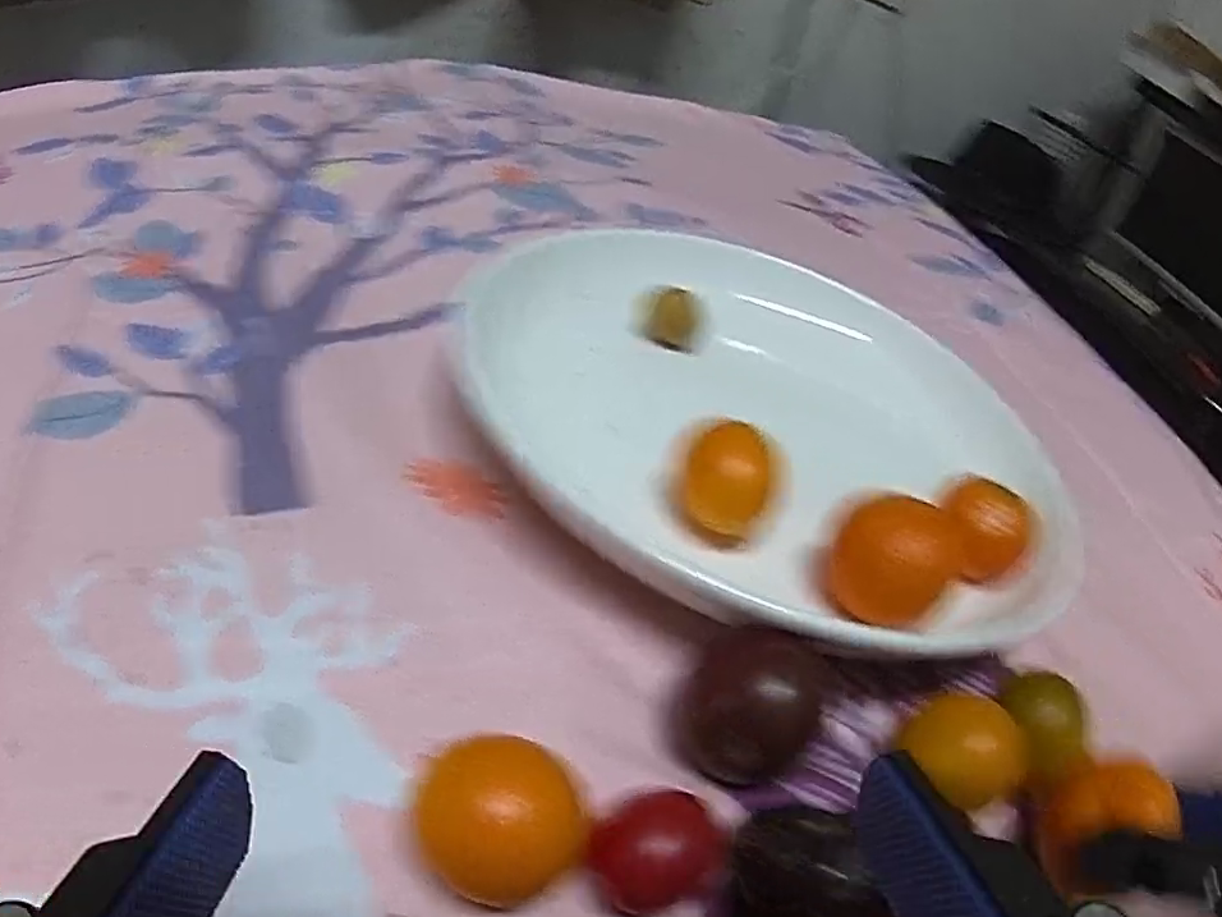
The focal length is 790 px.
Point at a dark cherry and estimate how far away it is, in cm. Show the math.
Pixel: (752, 701)
Opposite edges: (710, 777), (790, 636)
Apparent size = sqrt((790 - 710)^2 + (777 - 636)^2) = 162 px
Actual size: about 4.1 cm
Distance = focal length * actual size / apparent size = 790 * 4.1 / 162 = 20.0 cm
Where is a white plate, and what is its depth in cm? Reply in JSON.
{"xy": [866, 407], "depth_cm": 34.3}
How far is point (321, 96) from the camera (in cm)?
50.3
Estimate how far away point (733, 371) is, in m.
0.337
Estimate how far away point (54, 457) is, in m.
0.224
